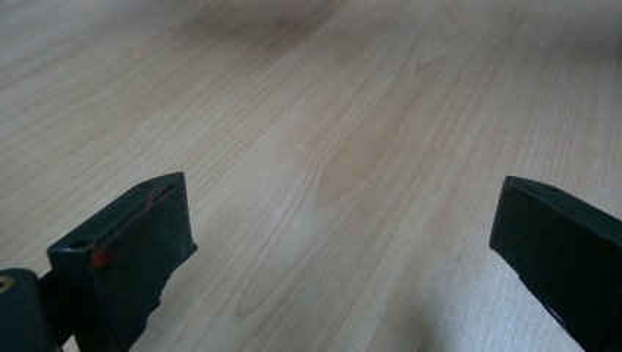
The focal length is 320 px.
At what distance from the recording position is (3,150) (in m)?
0.196

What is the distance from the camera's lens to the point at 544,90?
19.5 centimetres

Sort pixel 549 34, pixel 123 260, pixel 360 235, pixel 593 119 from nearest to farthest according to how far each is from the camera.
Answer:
pixel 123 260, pixel 360 235, pixel 593 119, pixel 549 34

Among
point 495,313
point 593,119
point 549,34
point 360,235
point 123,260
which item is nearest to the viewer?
point 123,260

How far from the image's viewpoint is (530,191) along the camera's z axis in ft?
0.253

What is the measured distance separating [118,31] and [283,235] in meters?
0.273

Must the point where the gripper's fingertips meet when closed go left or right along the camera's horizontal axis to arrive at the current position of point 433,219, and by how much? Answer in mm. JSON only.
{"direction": "right", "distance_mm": 46}

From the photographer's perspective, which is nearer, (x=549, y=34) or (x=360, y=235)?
(x=360, y=235)

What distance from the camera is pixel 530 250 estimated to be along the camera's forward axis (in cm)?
7.8

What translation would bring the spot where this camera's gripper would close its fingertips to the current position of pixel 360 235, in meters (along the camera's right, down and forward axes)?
(0.012, 0.019, 0.028)

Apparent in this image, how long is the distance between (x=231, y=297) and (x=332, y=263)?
4.3 cm

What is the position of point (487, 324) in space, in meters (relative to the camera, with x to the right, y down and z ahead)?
(0.064, 0.054, 0.115)

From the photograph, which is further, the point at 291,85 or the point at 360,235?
the point at 291,85

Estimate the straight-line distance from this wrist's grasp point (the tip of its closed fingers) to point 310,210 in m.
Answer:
0.040

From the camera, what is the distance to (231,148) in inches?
7.17

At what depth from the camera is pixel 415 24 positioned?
10.19 inches

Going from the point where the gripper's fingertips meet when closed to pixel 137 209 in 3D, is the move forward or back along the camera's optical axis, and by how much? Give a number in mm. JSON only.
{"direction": "back", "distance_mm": 45}

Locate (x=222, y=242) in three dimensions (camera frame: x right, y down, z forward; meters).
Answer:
(-0.040, 0.030, 0.144)

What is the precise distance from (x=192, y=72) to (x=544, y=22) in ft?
0.897

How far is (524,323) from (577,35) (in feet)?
0.743

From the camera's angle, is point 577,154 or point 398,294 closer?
point 398,294

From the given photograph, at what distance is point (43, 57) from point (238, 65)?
179mm

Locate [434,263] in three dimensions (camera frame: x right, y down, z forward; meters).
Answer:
(0.051, 0.036, 0.131)

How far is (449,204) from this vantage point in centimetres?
14.8

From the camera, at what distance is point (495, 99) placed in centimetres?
19.3

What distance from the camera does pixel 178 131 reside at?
19.5 centimetres

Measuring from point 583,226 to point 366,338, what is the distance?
0.079 meters
